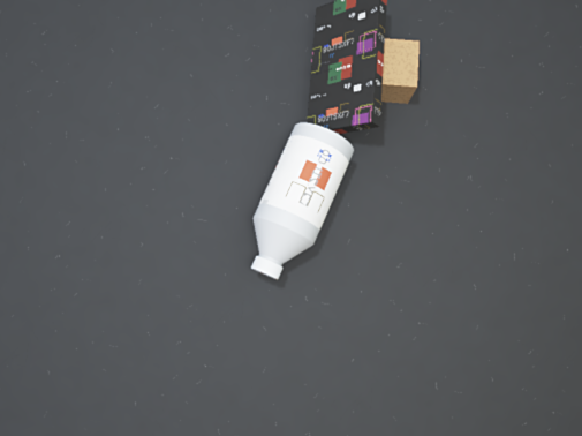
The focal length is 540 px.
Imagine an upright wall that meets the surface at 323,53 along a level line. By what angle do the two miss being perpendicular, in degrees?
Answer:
39
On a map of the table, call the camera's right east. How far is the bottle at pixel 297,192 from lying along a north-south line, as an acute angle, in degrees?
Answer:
21
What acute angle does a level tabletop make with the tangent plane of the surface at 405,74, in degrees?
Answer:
0
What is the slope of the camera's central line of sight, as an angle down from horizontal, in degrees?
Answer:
80
